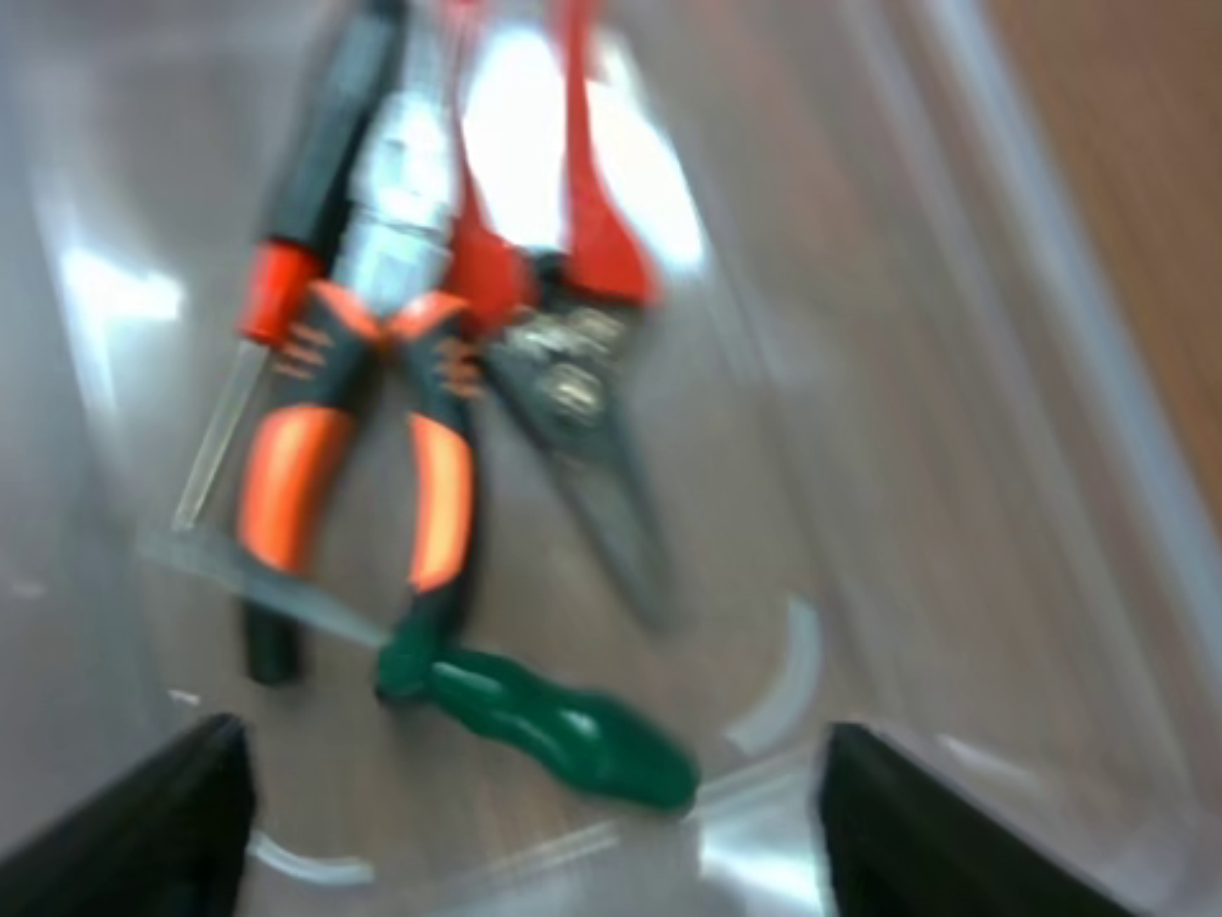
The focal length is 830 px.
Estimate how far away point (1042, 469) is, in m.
0.21
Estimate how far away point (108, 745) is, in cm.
18.6
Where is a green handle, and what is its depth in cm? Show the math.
Pixel: (579, 729)
Endpoints: (433, 662), (692, 792)
Span in pixels = sqrt((692 - 433)^2 + (792 - 662)^2) = 290 px
Actual span: about 6.5 cm
Depth = focal length * actual span / span in pixels = 830 * 6.5 / 290 = 18.6 cm
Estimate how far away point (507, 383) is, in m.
0.19
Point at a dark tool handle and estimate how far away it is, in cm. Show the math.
Pixel: (426, 329)
Endpoints: (423, 688), (440, 293)
Span in pixels = sqrt((440 - 423)^2 + (688 - 293)^2) = 395 px
Actual span: about 8.7 cm
Depth = focal length * actual span / span in pixels = 830 * 8.7 / 395 = 18.3 cm
